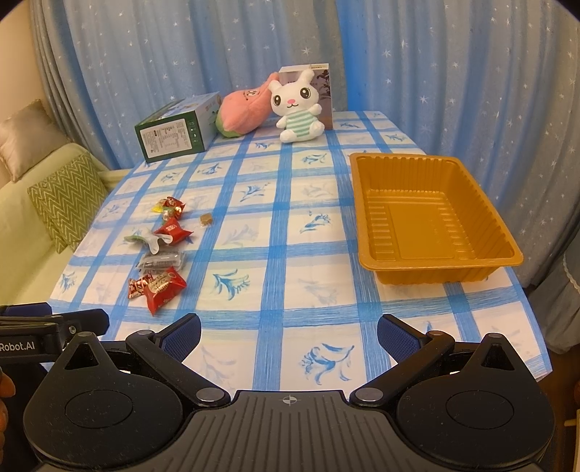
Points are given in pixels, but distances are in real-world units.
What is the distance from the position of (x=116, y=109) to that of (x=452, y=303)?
1.56 metres

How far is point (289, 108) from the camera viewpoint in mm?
603

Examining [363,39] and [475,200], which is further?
[363,39]

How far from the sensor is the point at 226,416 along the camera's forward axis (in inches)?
1.95

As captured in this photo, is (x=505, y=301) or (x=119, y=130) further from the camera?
(x=119, y=130)

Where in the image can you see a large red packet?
[163, 288]

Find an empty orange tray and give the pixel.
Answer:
(431, 221)

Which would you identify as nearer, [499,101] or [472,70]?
[472,70]

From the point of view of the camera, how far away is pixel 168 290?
0.34 metres

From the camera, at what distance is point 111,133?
3.807 feet

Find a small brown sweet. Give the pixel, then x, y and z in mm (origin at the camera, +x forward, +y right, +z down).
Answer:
(205, 218), at (460, -145, -57)

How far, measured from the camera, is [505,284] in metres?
0.29

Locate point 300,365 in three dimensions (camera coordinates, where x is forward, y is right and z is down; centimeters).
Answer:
(27.1, 1.2, 12.0)

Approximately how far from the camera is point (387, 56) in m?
0.68

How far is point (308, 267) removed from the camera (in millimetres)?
368

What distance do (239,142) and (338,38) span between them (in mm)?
484

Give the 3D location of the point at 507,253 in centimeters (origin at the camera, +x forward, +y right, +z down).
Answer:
(26.4, 27.8, 0.3)

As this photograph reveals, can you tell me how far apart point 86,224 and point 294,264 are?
123.4 cm

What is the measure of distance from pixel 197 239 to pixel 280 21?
30.50 inches

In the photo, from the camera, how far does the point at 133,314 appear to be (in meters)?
0.34
